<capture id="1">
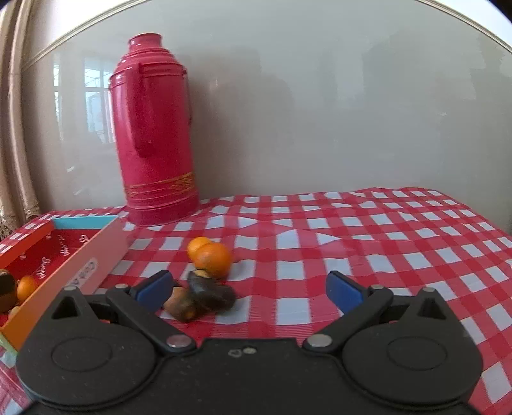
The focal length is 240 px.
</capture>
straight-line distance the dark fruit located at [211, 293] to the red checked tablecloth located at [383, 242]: 0.235 meters
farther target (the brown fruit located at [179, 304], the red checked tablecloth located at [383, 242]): The red checked tablecloth
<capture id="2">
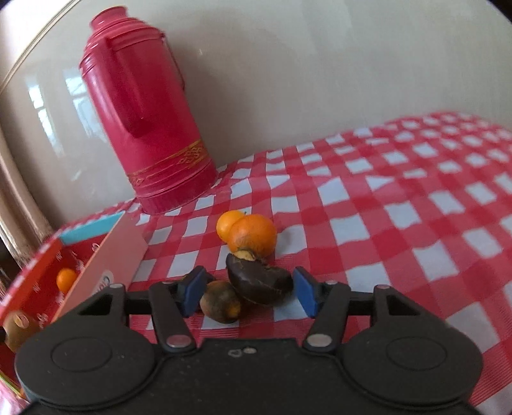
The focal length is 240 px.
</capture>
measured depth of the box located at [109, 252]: 0.210 meters
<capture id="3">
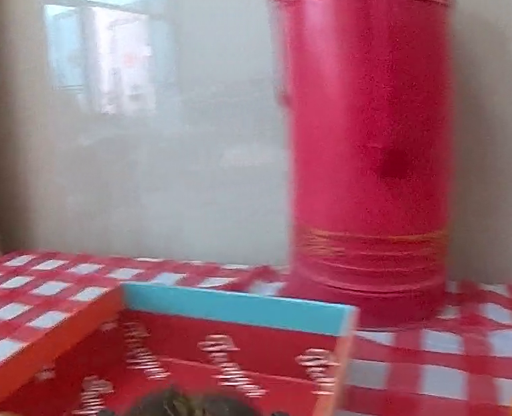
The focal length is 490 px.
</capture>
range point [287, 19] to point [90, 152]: 0.345 meters
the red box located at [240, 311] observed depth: 0.321 meters
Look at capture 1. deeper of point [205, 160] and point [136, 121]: Point [205, 160]
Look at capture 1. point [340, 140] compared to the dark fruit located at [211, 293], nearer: The dark fruit located at [211, 293]
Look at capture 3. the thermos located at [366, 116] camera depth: 0.356 meters
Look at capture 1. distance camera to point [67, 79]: 0.440 meters
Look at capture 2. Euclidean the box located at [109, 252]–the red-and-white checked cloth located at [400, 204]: 0.290 meters
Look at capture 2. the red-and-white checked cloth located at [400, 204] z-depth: 0.194 meters
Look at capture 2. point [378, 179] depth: 0.232 meters
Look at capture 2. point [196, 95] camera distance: 0.404 meters
